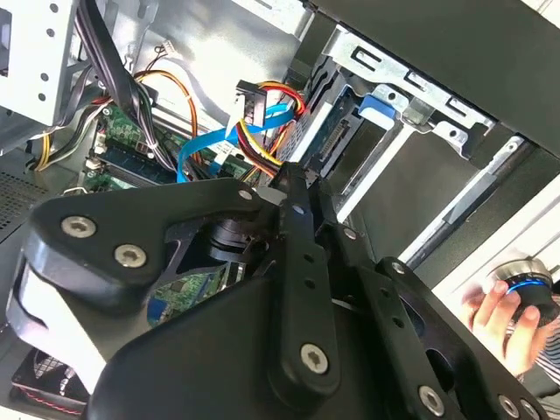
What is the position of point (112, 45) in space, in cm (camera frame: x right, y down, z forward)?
(-8.7, -8.6, 18.1)

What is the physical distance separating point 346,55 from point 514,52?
63 mm

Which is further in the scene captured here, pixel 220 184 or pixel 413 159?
pixel 413 159

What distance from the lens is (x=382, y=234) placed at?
0.886 feet

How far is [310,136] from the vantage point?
17.8 cm

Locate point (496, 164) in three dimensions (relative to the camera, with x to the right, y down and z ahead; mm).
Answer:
(102, -21, 161)

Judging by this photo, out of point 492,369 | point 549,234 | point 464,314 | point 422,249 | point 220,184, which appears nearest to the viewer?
point 492,369

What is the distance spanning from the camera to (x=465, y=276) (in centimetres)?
42.6

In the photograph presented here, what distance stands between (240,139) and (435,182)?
13.4cm

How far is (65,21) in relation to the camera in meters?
0.14

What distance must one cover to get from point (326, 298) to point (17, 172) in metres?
0.36

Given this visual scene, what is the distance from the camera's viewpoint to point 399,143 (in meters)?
0.17

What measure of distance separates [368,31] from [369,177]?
75 millimetres

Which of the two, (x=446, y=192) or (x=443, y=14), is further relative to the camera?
(x=446, y=192)

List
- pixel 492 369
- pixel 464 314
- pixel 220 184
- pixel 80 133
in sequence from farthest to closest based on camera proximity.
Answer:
pixel 464 314, pixel 80 133, pixel 220 184, pixel 492 369

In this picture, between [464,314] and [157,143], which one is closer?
[157,143]

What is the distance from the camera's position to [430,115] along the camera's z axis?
0.546ft

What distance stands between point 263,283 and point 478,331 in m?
0.42

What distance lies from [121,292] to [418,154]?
246 mm

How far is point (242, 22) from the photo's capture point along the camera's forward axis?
0.28 meters

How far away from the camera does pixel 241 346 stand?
67mm

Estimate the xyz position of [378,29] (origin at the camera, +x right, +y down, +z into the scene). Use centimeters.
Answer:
(3.7, -6.7, 12.8)

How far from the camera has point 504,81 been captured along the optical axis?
0.14m
